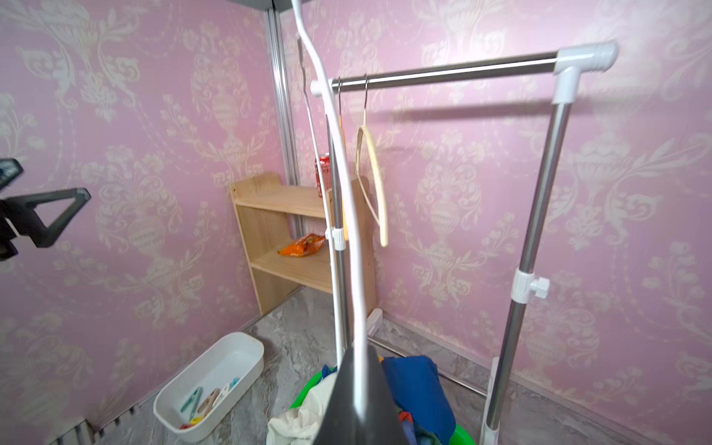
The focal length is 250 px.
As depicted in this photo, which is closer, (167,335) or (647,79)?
(647,79)

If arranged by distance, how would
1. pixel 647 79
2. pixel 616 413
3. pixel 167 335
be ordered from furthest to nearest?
1. pixel 167 335
2. pixel 616 413
3. pixel 647 79

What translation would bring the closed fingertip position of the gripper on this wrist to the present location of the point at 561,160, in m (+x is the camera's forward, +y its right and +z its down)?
(0.405, 0.410, -0.158)

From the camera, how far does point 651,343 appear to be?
1.652ft

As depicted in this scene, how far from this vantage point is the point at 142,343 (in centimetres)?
69.8

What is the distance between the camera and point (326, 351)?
2.548 ft

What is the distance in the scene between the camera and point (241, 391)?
0.65m

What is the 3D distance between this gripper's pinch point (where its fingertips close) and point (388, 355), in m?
0.75

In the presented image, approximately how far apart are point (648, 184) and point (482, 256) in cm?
32.0

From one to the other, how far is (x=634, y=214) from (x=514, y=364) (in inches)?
18.04

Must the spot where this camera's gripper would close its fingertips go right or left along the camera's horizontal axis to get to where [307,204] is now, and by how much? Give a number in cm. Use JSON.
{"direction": "left", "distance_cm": 13.6}

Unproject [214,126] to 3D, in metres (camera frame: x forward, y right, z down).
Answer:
(0.749, -0.427, -0.258)

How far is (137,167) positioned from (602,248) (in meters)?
1.07

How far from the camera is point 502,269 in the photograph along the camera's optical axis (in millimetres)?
635

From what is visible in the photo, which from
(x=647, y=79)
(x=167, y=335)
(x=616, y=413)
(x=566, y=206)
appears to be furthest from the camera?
(x=167, y=335)

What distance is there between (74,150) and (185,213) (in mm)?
252

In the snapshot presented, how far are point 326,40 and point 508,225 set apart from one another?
694mm

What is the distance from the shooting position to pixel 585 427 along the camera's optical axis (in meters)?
0.57

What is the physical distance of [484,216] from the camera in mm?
622

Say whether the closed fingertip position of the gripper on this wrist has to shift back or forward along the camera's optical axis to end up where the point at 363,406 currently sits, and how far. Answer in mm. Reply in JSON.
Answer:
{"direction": "back", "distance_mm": 29}

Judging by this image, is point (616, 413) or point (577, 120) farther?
point (616, 413)

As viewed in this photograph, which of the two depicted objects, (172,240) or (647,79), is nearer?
(647,79)

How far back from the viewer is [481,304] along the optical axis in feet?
2.29

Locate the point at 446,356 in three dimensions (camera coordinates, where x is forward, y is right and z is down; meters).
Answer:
(0.751, 0.272, 0.387)

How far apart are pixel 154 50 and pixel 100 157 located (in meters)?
0.27

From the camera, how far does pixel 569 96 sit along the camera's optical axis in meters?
0.31

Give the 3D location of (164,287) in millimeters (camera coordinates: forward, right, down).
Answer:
(719, -553, 185)
